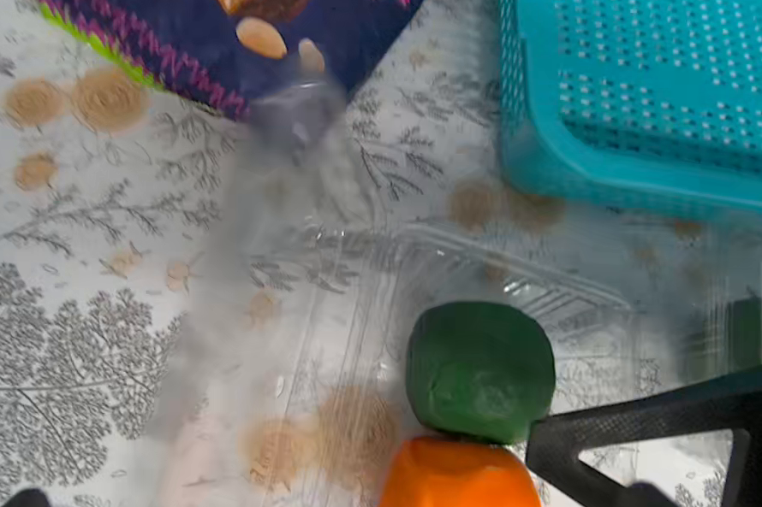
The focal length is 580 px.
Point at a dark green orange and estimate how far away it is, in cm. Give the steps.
Location: (480, 371)
Edge pixels: (406, 355), (556, 385)
Size in pixels = √((556 - 406)² + (385 - 355)²) = 153 px
Real size ≈ 6.7 cm
Distance from the camera = focal length × real size / size in pixels = 580 × 6.7 / 153 = 25.4 cm
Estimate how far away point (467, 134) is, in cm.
36.8
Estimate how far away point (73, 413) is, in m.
0.275
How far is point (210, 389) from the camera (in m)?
0.289
